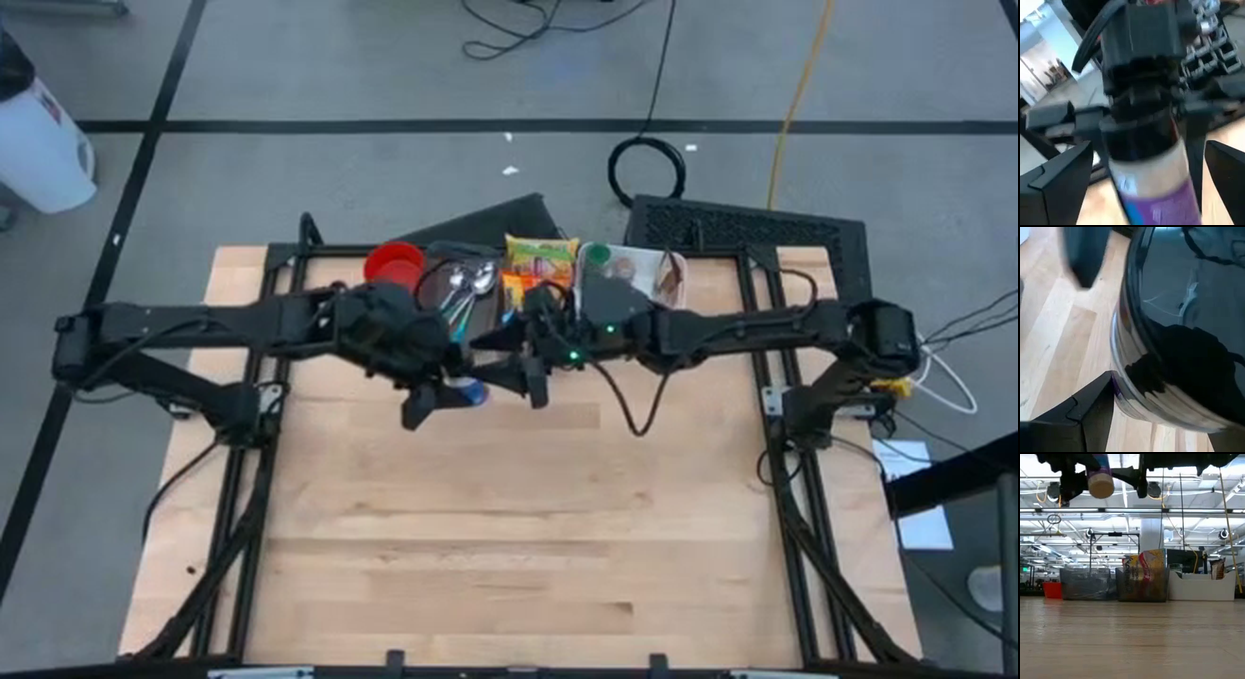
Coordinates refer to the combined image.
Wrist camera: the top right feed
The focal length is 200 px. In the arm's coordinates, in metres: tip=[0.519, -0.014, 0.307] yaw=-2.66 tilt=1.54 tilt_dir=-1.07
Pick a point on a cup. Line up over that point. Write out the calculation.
Cup: pixel (1155, 181)
Spot straight below the gripper: (1148, 148)
Gap right in the picture ≈ -0.005 m, after correcting for the viewing angle (in raw pixels, the point is right of the landing spot)
Gap up in the picture ≈ -0.008 m
Picture right, in the arm's axes = (cos(yaw), sin(yaw)) = (cos(-2.66), sin(-2.66)) = (-0.886, -0.463)
Picture up, in the arm's axes = (-sin(yaw), cos(yaw)) = (0.463, -0.886)
Move = gap right × picture right + gap up × picture up = -0.005 × (-0.886, -0.463) + (-0.008) × (0.463, -0.886) = (0.001, 0.009) m
Target = tip + move = (0.519, -0.014) + (0.001, 0.009) = (0.520, -0.005) m
Distance to move = √(0.001² + 0.009²) = 0.009 m
Lined up before moving (within 0.02 m)? 0.009 < 0.02, so yes
